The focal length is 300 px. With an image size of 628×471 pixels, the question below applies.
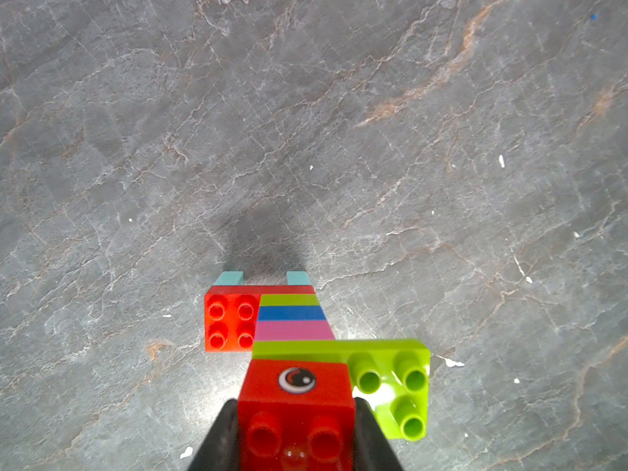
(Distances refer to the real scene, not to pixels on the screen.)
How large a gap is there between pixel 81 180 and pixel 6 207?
2.23 inches

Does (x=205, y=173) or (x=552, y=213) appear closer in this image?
(x=205, y=173)

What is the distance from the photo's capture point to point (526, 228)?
0.244 m

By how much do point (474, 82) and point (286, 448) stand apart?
25.0 centimetres

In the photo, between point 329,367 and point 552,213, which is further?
point 552,213

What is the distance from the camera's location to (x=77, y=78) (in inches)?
7.82

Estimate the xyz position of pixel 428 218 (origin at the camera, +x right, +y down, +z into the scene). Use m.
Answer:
(0.086, -0.012, 0.235)

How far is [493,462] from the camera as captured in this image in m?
0.259

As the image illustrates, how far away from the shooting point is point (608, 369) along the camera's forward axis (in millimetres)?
262

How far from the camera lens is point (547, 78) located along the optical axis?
0.770 ft

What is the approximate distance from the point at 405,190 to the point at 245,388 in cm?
18.6

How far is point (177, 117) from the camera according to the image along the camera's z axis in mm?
208

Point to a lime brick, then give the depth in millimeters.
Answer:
[394,378], 117 millimeters

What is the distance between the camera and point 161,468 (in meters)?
0.230

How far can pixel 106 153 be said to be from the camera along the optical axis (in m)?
0.205

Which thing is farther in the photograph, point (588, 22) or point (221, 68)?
point (588, 22)

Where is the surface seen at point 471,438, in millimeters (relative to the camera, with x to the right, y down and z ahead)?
(128, 155, 255)

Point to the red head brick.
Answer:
(296, 382)

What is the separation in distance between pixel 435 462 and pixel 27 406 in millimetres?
325
